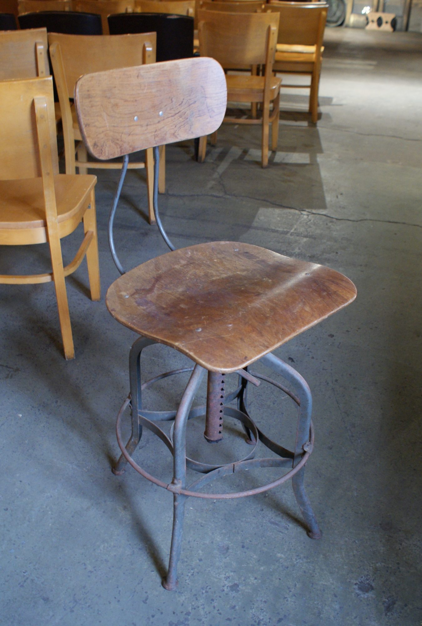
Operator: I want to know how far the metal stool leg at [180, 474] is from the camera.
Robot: roughly 142 cm
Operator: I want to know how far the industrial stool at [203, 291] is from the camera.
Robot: roughly 148 cm
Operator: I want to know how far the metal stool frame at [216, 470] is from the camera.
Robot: roughly 152 cm
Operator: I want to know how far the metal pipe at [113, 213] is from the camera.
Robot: roughly 160 cm
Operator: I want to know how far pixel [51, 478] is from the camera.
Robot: roughly 167 cm
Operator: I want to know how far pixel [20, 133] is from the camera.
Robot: roughly 171 cm
